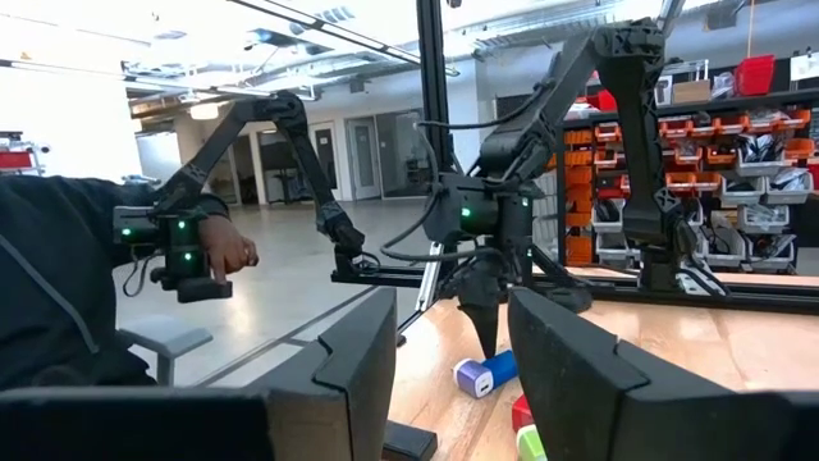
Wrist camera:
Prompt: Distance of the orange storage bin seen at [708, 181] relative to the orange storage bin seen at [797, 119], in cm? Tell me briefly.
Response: About 38.8 cm apart.

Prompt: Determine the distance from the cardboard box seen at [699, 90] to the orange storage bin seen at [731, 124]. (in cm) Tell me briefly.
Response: My estimate is 21.7 cm.

